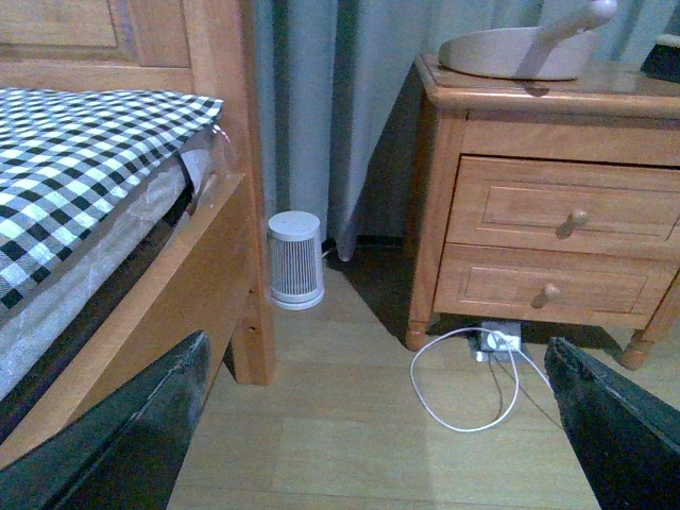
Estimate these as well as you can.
**Question:** Tell me how much more distant the spot at (288, 104) is than the black-and-white checked cover at (85, 159). Answer "missing" if you can't see it.
**Answer:** Roughly 59.5 centimetres.

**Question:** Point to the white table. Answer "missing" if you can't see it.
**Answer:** missing

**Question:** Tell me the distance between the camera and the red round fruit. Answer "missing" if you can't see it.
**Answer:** missing

**Question:** How far from the camera would you say the small white ribbed appliance is? Answer "missing" if you can't see it.
**Answer:** Roughly 89.7 centimetres.

